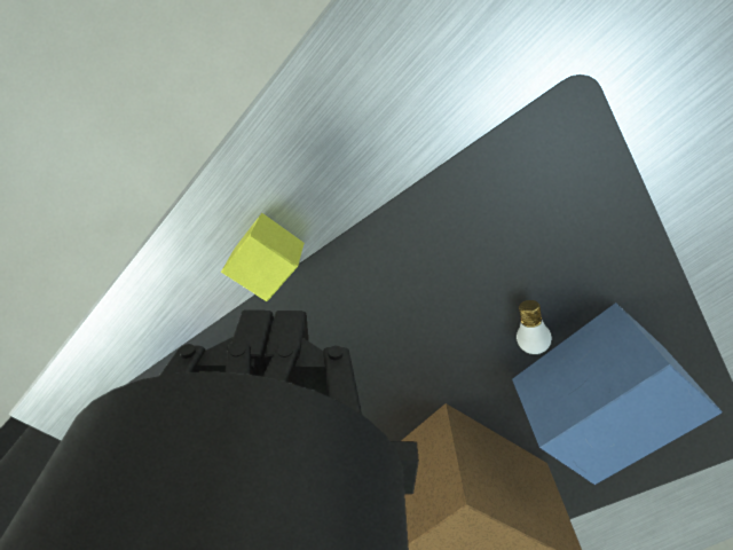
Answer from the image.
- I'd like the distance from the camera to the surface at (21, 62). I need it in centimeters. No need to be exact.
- The camera is 105 centimeters from the surface at (21, 62).
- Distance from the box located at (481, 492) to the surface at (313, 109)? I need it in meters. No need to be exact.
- I'd say 0.24 meters.
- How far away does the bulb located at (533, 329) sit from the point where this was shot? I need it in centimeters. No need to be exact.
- 26 centimeters or so.
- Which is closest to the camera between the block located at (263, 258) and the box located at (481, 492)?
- The block is in front.
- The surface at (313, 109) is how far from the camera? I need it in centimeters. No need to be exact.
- Its depth is about 22 centimeters.
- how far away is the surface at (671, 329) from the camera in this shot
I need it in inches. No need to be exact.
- 11 inches.
